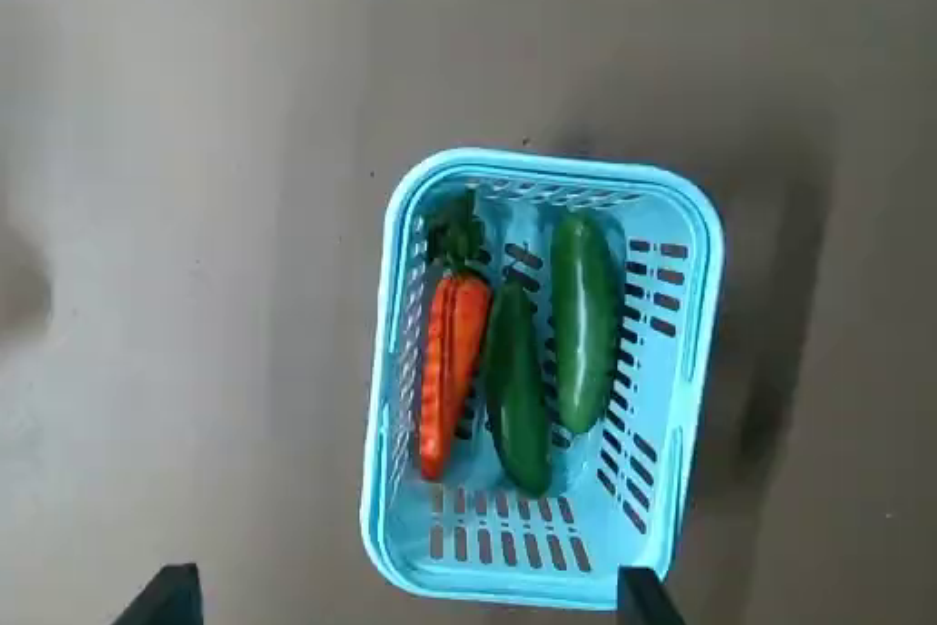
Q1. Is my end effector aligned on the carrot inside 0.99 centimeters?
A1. No.

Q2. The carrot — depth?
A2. 53.5 centimeters.

